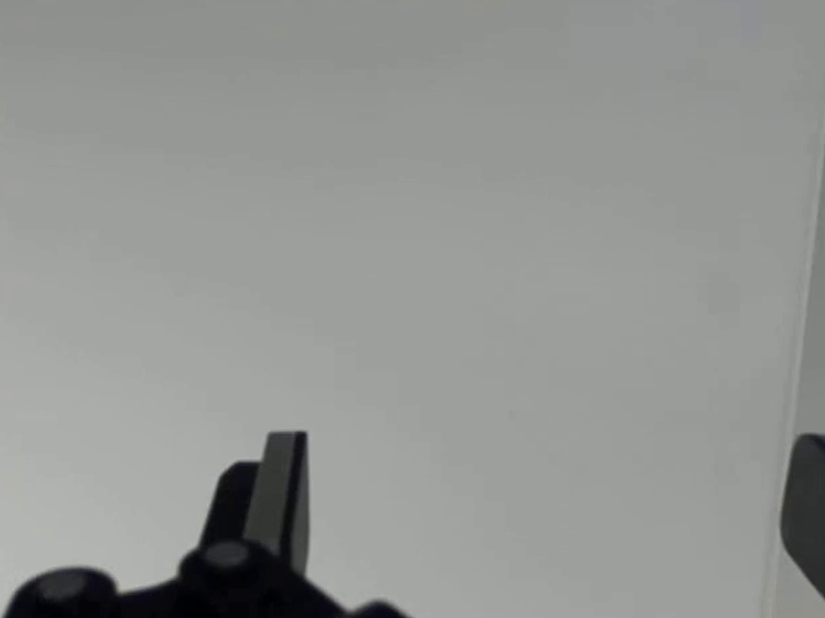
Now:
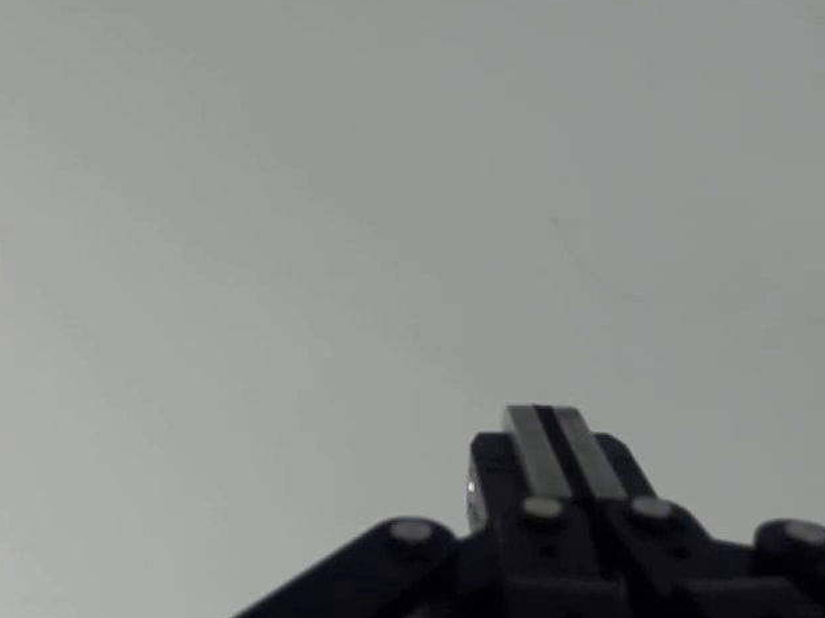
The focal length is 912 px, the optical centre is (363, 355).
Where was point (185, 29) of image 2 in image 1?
[194, 273]
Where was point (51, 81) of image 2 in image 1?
[87, 332]
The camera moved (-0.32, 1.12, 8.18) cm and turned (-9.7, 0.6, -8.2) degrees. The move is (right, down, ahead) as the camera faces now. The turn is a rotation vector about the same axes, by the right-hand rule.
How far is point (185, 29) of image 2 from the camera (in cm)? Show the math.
In image 1: (194, 273)
Lens distortion: small
Corrected for the turn = (194, 273) rotated by (9.7, -0.6, 8.2) degrees = (204, 88)
Shift in y = 88 - 29 = 59 px
Pixels from centre = 88 - 355 = -267 px
Depth = (focal length · move down - pixels from centre · move ahead) / shift = (912 · 1.12 - (-267) · 8.18) / 59 = (1021.44 - (-2184.06)) / 59 = 3205.5 / 59 = 54.3 cm
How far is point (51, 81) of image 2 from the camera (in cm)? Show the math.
In image 1: (87, 332)
Lens distortion: small
Corrected for the turn = (87, 332) rotated by (9.7, -0.6, 8.2) degrees = (88, 134)
Shift in y = 134 - 81 = 53 px
Pixels from centre = 134 - 355 = -221 px
Depth = (focal length · move down - pixels from centre · move ahead) / shift = (912 · 1.12 - (-221) · 8.18) / 53 = (1021.44 - (-1807.78)) / 53 = 2829.22 / 53 = 53.4 cm
